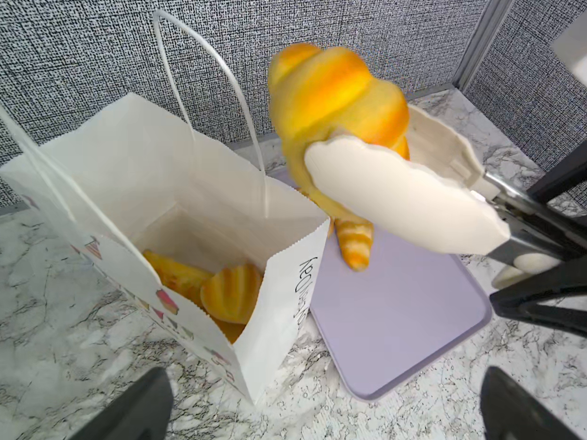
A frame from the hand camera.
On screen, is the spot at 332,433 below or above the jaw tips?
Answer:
below
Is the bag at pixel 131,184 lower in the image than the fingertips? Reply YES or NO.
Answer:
NO
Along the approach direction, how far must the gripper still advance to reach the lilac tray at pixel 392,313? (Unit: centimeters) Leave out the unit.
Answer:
29.6
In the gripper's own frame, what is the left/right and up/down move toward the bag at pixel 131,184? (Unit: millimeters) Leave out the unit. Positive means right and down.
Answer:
[-198, 43]
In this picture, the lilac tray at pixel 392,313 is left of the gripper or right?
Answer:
right
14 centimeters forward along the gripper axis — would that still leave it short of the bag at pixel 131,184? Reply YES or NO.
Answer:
YES
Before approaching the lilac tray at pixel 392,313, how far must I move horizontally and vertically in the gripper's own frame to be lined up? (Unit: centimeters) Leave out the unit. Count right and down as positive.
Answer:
[11.0, 26.6]
